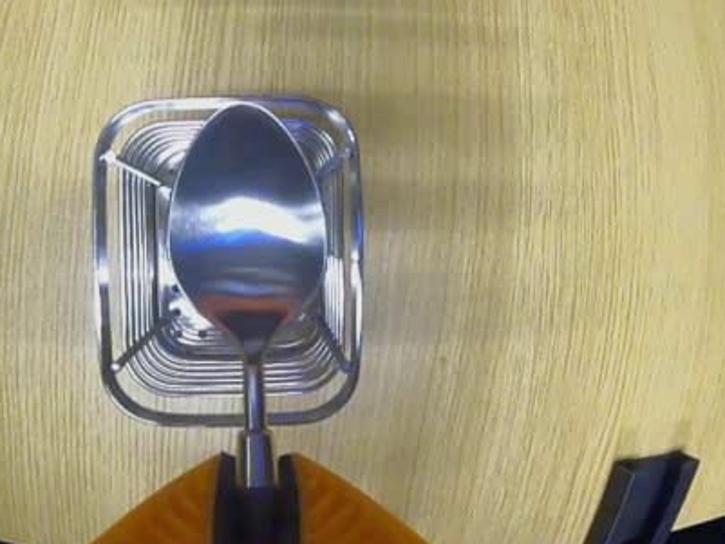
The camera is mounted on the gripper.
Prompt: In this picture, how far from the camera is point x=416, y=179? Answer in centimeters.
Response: 27.2 cm

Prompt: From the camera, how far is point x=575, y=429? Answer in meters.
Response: 0.304 m

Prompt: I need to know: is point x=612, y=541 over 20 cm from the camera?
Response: yes

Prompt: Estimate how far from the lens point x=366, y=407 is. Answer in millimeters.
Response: 287 mm

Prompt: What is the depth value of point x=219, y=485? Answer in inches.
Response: 4.9 in

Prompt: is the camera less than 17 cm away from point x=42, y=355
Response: no

